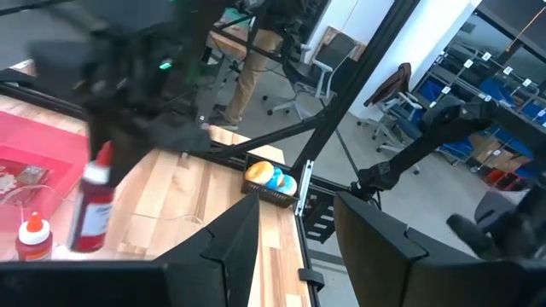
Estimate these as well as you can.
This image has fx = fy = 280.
How big a vertical shift, in the end effector's frame, aims the gripper at the small bottle near (35, 239) (millimetres)? A rough figure will do. Answer: Down: 147 mm.
gap between jaw tips and the red nozzle near (103, 161) (millimetres)? A rough figure will do. Answer: 243 mm.
how far do I still have to push forward to be even with the small bottle near (35, 239)
I need it in millimetres. A rough figure will do. Answer: 172 mm.
Does the end effector have to travel left to line up with the small bottle near (35, 239)? Answer: Yes.
